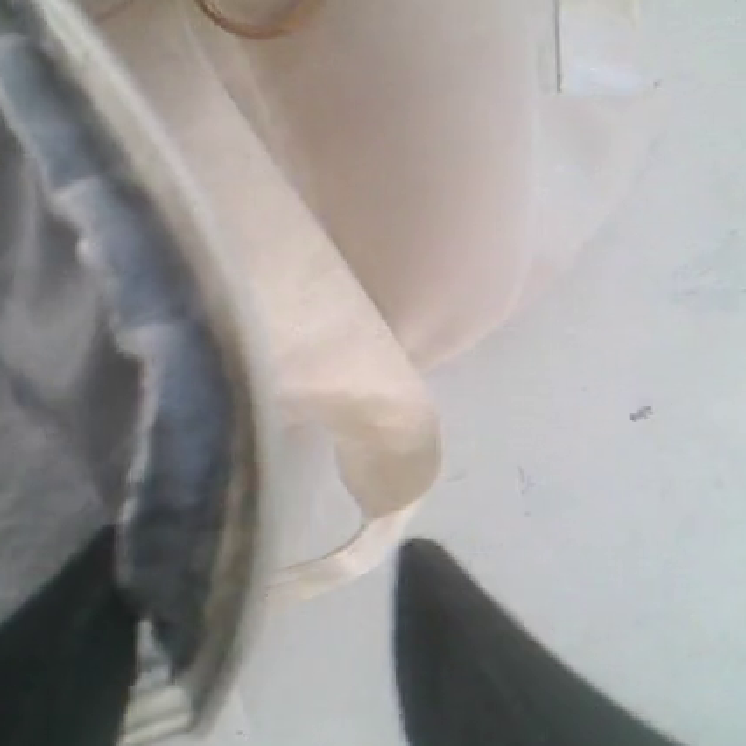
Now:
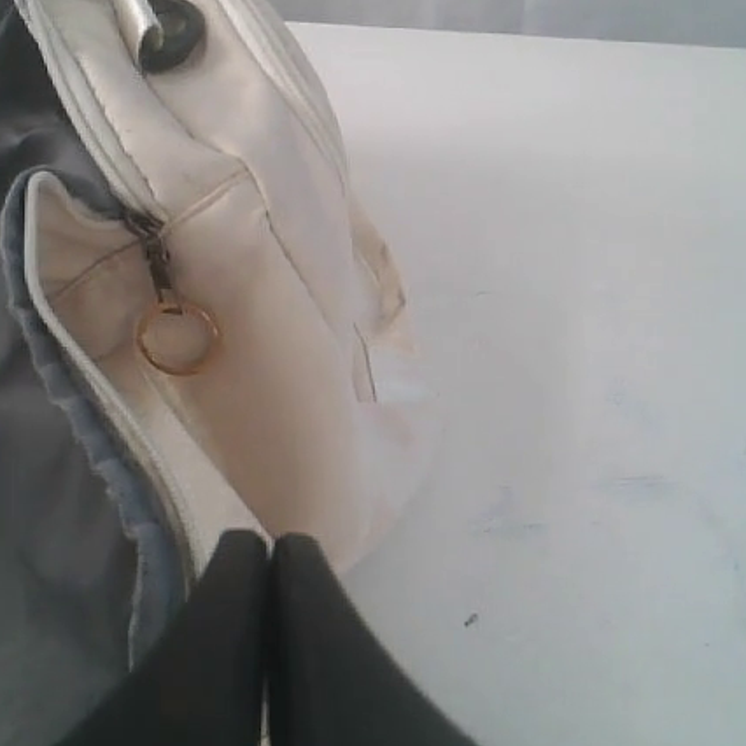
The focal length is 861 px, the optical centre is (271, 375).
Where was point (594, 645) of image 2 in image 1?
out of view
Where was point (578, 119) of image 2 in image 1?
out of view
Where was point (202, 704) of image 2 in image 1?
on the gripper
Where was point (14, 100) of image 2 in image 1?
out of view
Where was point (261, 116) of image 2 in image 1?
out of view
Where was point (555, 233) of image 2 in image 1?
out of view
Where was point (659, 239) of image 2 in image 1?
out of view
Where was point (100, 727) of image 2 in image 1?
on the gripper
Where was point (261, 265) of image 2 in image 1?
out of view
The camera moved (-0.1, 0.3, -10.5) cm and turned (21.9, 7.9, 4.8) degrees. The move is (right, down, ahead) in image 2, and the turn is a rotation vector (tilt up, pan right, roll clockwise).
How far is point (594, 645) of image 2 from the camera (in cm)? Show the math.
Match in image 1: out of view, so can't triangulate
Depth ~ 35.9 cm
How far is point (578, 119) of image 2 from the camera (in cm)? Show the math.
Match in image 1: out of view, so can't triangulate
Depth ~ 54.0 cm
